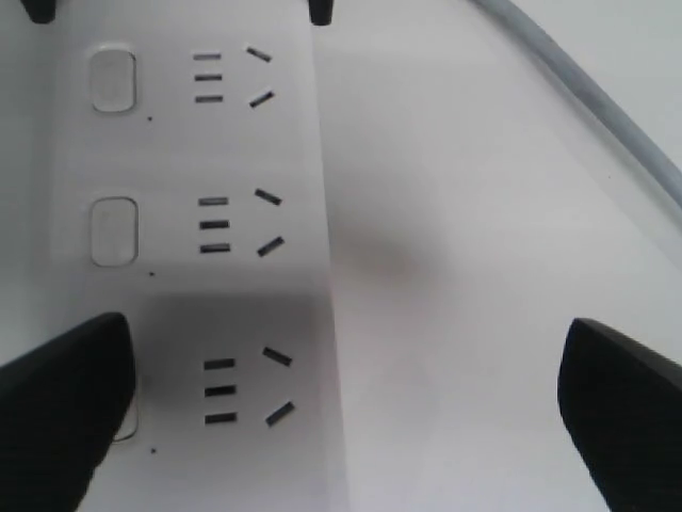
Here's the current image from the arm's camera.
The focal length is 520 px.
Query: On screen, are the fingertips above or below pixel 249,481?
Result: The fingertips appear above pixel 249,481 in the camera image.
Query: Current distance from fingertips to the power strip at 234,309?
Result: Right now, the power strip at 234,309 is 3.7 centimetres from the gripper tips.
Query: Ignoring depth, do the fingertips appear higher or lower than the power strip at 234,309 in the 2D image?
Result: The fingertips are lower in the 2D image.
